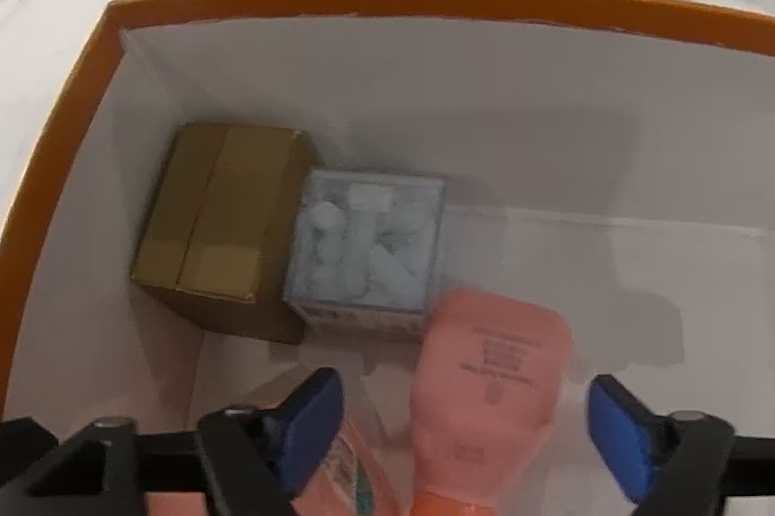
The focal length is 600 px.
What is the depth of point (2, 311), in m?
0.107
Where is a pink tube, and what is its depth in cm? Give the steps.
Location: (493, 385)
Endpoints: (409, 398), (547, 434)
Size in pixels = sqrt((547 - 409)^2 + (434 - 398)^2) = 143 px
Actual size ≈ 4.1 cm
Distance from the camera = focal length * actual size / size in pixels = 600 * 4.1 / 143 = 17.2 cm
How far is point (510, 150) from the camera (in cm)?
18.6
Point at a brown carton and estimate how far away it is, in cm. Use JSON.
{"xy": [223, 227], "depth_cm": 16.7}
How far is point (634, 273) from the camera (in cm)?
21.6
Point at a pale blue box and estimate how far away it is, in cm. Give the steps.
Location: (370, 246)
Endpoints: (292, 241), (435, 258)
Size in pixels = sqrt((435 - 292)^2 + (258 - 241)^2) = 144 px
Actual size ≈ 4.5 cm
Distance from the camera = focal length * actual size / size in pixels = 600 * 4.5 / 144 = 18.8 cm
